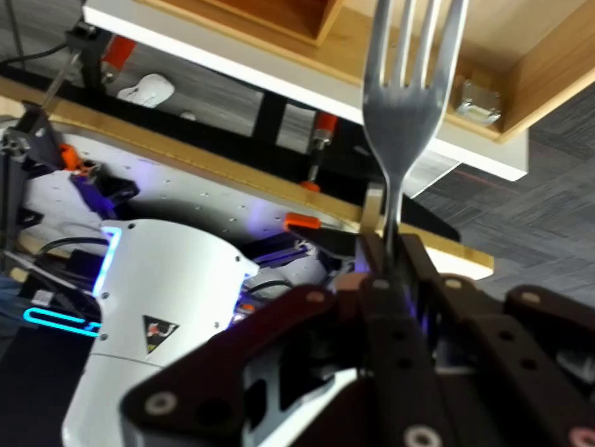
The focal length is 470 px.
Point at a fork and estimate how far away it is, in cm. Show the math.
Pixel: (404, 107)
Edges: (363, 110), (440, 125)
Apparent size = sqrt((440 - 363)**2 + (125 - 110)**2) = 78 px
Physical size ~ 2.6 cm
Distance from the camera = focal length * physical size / apparent size = 470 * 2.6 / 78 = 15.7 cm
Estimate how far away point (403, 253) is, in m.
0.161
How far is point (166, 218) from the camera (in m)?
0.546
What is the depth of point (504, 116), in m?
0.476
